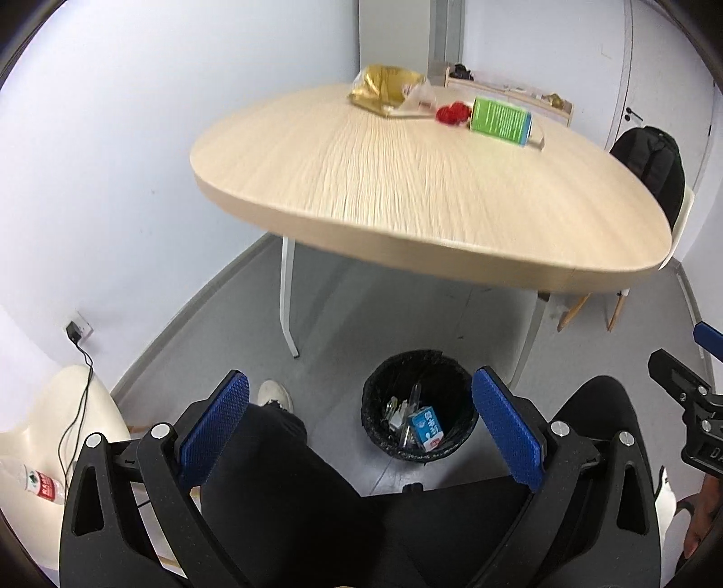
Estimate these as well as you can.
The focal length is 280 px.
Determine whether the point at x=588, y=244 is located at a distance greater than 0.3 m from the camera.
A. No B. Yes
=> A.
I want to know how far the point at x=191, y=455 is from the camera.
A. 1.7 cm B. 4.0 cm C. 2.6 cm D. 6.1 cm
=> D.
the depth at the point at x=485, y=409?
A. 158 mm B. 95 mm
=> B.
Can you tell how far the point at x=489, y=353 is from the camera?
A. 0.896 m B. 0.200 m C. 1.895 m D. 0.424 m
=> A.
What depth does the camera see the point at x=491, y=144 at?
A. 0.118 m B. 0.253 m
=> B.
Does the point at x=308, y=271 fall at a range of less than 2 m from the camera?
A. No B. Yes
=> B.
